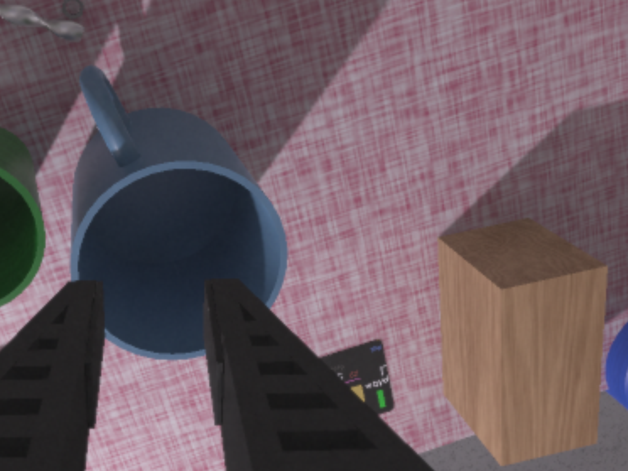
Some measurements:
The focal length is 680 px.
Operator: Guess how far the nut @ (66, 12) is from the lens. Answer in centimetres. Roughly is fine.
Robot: 29 centimeters
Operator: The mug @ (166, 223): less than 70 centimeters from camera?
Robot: Yep
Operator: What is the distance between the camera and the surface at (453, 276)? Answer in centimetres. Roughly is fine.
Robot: 40 centimeters
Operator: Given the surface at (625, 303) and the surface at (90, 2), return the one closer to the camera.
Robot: The surface at (90, 2)
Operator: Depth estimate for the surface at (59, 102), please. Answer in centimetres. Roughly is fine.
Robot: 31 centimeters
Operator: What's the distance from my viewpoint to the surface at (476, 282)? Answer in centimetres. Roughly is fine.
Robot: 38 centimeters
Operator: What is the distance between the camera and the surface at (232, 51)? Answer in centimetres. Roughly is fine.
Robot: 33 centimeters
